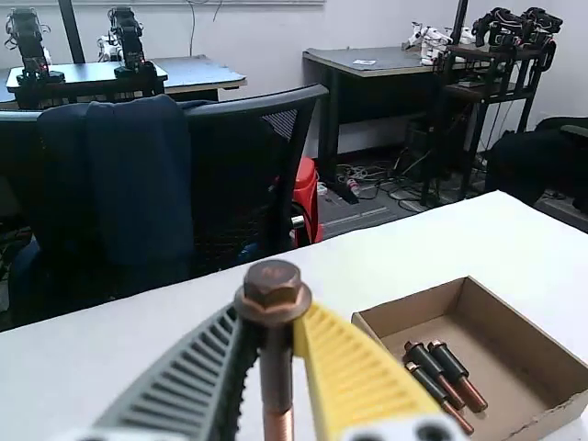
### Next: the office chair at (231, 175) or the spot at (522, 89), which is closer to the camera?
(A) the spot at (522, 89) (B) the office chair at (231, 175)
B

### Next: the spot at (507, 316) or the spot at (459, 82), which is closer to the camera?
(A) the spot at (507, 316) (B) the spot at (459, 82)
A

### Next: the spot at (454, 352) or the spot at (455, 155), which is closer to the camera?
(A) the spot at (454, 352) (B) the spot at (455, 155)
A

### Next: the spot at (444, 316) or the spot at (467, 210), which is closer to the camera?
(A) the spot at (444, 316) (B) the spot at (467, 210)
A

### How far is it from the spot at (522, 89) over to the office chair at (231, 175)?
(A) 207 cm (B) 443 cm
A

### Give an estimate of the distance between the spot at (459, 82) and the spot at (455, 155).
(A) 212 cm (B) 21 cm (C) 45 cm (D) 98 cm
C

